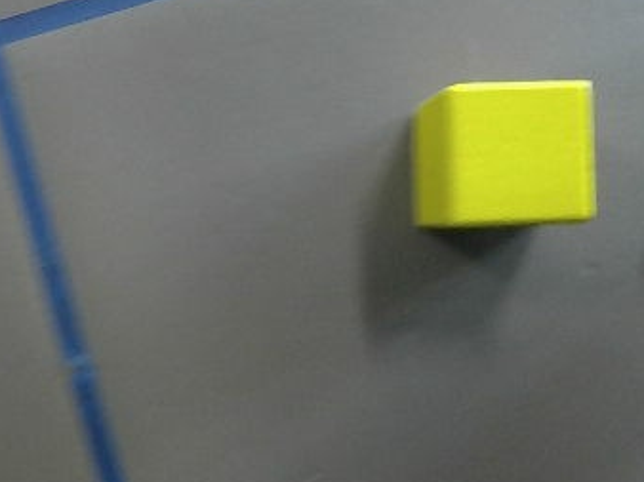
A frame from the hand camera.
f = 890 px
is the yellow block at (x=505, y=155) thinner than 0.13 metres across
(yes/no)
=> yes
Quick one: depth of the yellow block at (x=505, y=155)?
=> 307 millimetres
